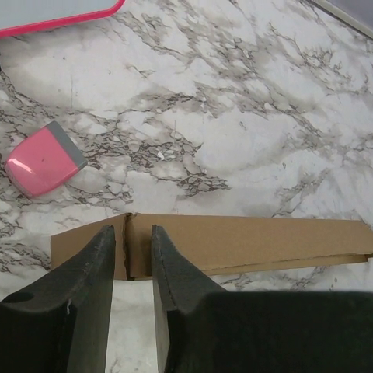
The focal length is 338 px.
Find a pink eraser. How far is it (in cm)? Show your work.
Location: (43, 159)
Opposite edges: (15, 184), (70, 140)
Size in pixels = √((70 - 15)² + (184 - 140)²) = 70 px
Actual size ≈ 5.3 cm
Distance from the camera = focal length · actual size / size in pixels = 338 · 5.3 / 70 = 25.6 cm
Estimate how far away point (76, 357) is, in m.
0.068
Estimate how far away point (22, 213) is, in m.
0.256
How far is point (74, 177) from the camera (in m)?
0.282
